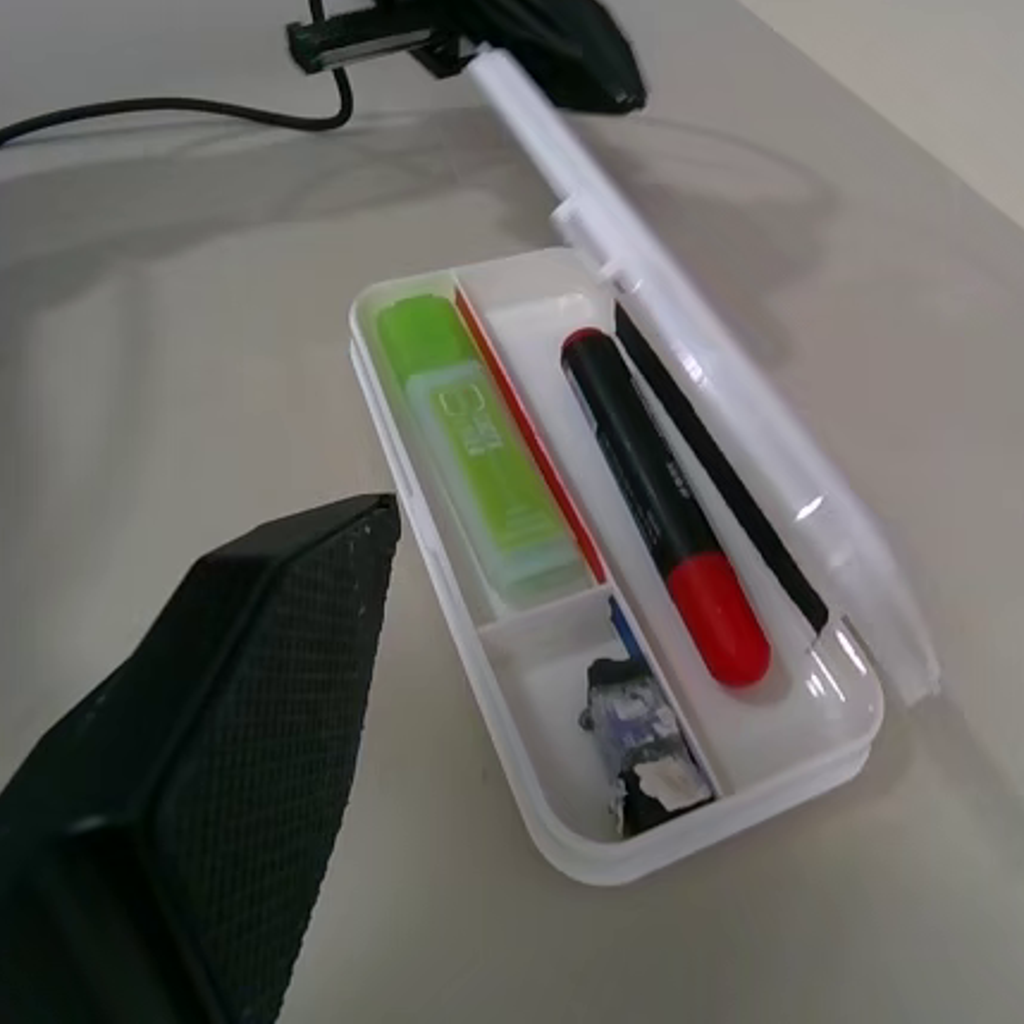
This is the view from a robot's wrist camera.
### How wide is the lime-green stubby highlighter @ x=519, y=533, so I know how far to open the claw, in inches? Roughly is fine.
1 in, roughly.

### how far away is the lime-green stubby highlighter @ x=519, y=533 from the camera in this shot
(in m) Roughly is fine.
Maybe 0.25 m.

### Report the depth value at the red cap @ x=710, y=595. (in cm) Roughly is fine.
The red cap @ x=710, y=595 sits about 24 cm away.

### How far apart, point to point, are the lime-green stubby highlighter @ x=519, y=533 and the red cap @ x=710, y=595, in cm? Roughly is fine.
My estimate is 5 cm.

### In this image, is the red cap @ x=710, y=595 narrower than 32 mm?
yes

